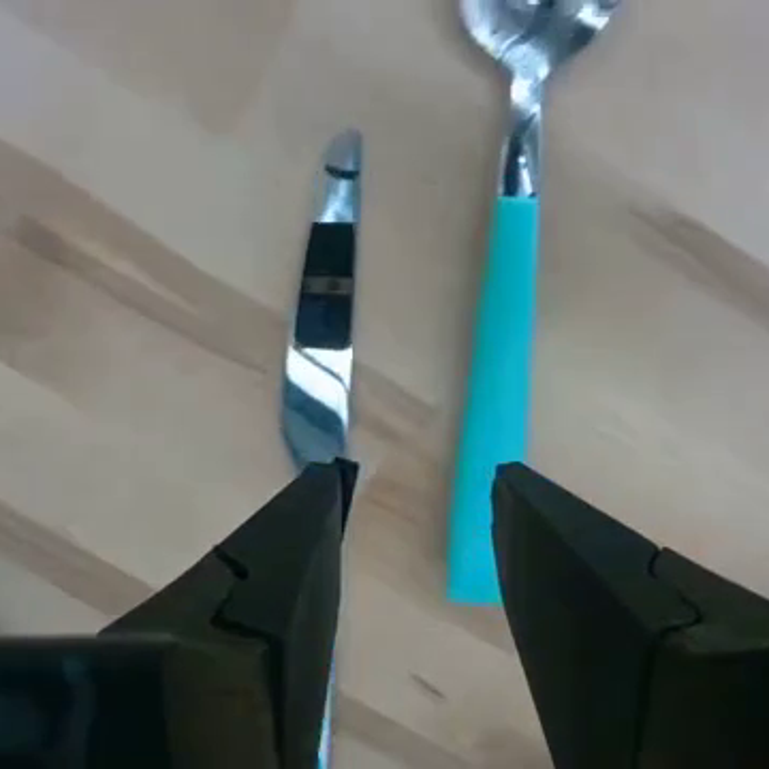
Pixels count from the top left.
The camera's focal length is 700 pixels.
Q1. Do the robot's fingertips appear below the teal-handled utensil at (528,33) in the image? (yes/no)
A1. Yes.

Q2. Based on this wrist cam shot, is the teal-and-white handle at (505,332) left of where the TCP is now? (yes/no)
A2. No

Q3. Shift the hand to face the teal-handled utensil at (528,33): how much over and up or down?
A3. 2.7 cm to the right and 7.6 cm up to line up with the teal-handled utensil at (528,33).

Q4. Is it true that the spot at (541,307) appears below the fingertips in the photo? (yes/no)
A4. No.

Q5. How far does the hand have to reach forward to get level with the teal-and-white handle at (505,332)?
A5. Around 7.3 cm to go.

